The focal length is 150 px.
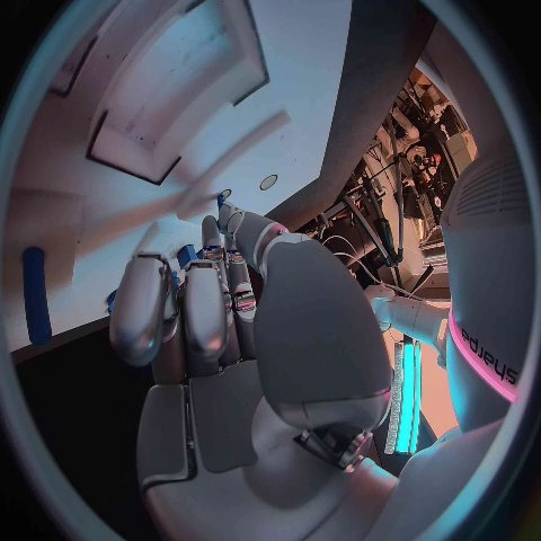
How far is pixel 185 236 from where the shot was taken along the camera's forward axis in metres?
0.16

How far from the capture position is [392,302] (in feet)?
1.19

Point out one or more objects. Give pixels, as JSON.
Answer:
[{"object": "long blue peg", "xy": [36, 295]}]

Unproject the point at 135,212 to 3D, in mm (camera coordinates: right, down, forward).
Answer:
(-98, -35, 86)

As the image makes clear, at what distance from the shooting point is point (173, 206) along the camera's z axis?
110mm

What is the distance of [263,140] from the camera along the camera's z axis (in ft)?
0.33

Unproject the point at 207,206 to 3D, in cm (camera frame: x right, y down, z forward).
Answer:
(-5.7, -4.9, 13.6)

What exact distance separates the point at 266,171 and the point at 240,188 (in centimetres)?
3.0

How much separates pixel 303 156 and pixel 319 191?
0.19 m

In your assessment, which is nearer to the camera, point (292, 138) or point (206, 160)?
point (206, 160)

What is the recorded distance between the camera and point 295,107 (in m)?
0.09

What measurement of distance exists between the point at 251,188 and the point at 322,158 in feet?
0.38

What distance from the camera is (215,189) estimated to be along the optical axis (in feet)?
0.40

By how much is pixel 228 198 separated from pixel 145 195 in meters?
0.08

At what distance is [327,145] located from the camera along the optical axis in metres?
0.16

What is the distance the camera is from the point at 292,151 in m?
0.13

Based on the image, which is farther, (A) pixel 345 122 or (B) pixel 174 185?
(A) pixel 345 122

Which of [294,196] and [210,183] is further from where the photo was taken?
[294,196]
